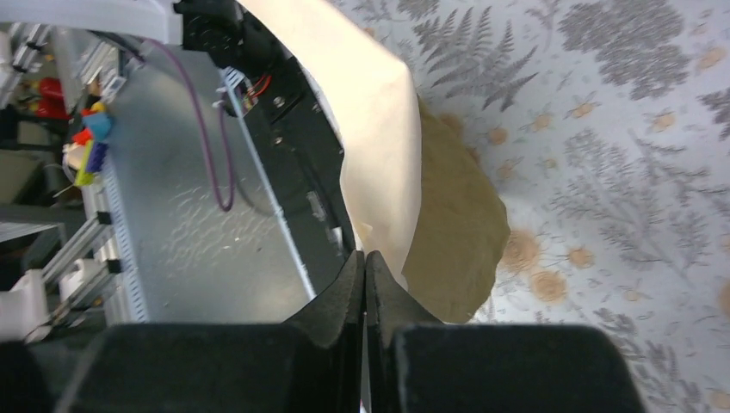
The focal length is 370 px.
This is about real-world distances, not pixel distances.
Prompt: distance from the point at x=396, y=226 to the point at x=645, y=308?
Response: 0.262 m

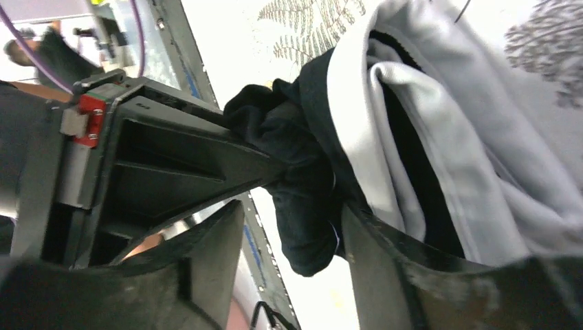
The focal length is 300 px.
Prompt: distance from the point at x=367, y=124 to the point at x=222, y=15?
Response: 0.169 m

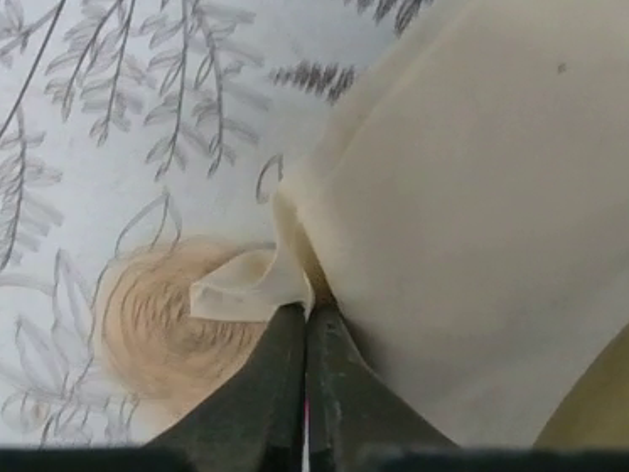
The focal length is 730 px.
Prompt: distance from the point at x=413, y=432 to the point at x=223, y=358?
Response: 0.079 m

